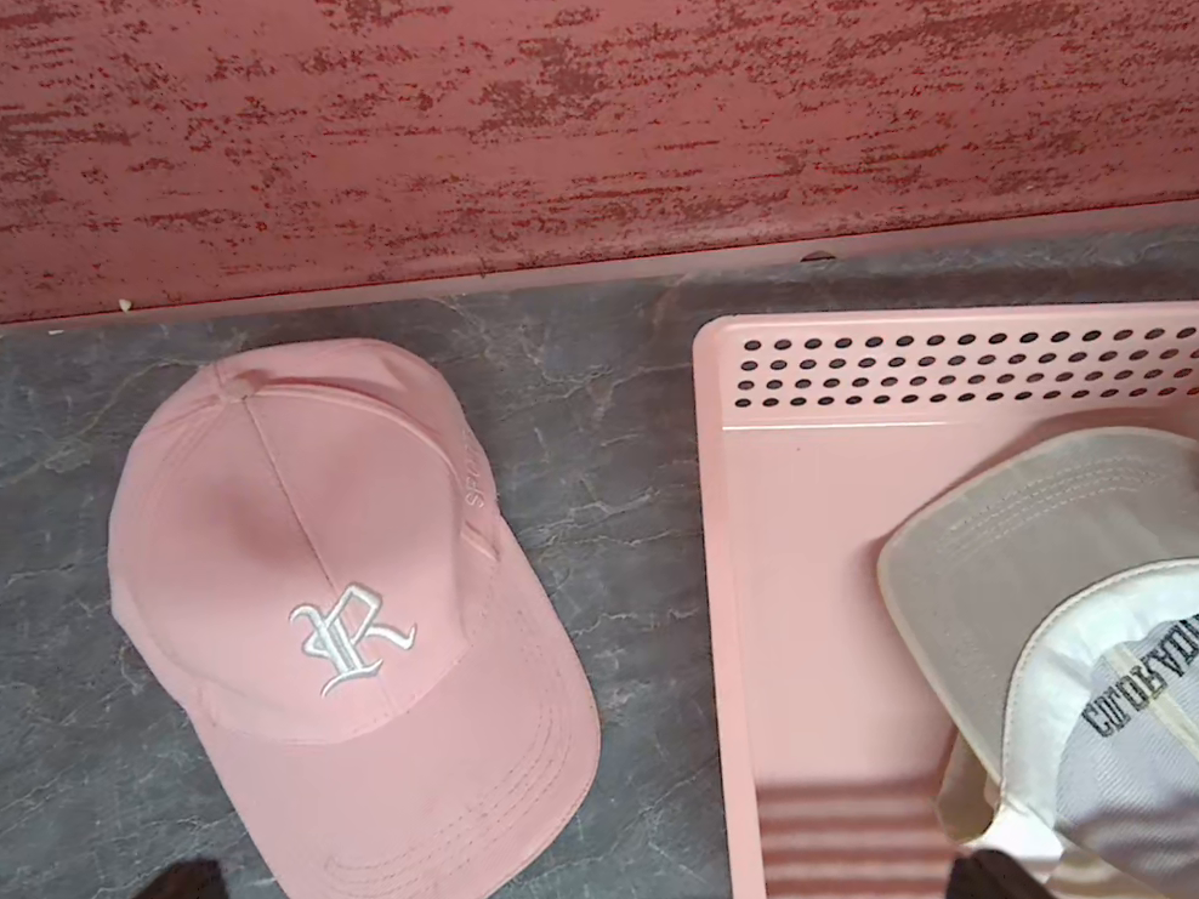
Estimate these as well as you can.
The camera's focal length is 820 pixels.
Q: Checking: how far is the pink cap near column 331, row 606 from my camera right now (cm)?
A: The camera is 32.7 centimeters from the pink cap near column 331, row 606.
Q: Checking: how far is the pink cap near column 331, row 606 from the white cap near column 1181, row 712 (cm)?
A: 37.4 centimeters or so.
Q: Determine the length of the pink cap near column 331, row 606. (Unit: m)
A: Estimated 0.242 meters.
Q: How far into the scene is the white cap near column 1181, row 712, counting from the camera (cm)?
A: Roughly 36.7 centimeters.
